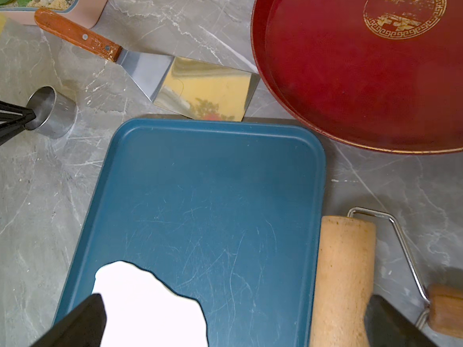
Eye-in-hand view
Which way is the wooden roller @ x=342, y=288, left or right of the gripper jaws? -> right
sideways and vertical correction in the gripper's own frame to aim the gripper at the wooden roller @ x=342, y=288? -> right by 7.8 centimeters, then down by 7.4 centimeters
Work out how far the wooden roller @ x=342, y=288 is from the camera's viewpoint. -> 18.9 centimeters
